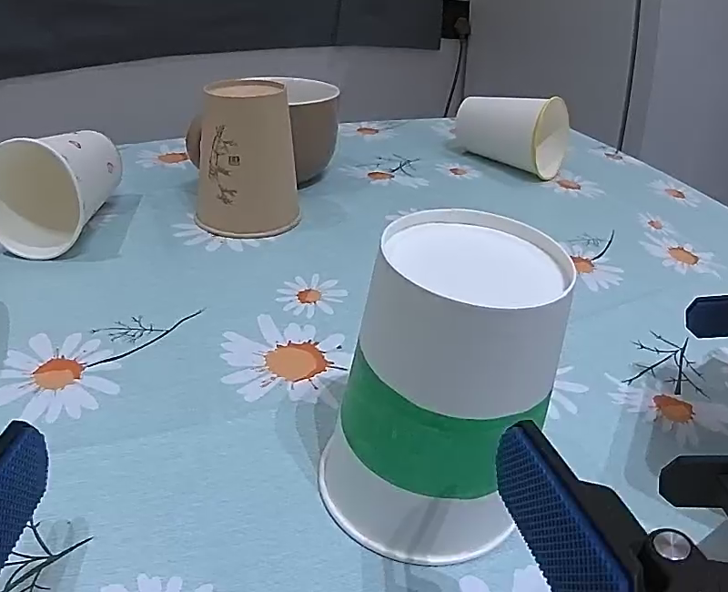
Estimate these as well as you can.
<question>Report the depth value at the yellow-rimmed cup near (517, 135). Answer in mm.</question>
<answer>453 mm</answer>
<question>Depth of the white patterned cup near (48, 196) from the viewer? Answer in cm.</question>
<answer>28.8 cm</answer>
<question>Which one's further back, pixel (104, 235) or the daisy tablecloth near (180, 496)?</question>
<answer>pixel (104, 235)</answer>
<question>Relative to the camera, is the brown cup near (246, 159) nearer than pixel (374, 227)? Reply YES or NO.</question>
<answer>YES</answer>
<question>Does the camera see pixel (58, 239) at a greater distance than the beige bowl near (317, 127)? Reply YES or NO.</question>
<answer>NO</answer>
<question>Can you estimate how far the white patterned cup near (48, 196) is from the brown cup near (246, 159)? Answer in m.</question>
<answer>0.121 m</answer>
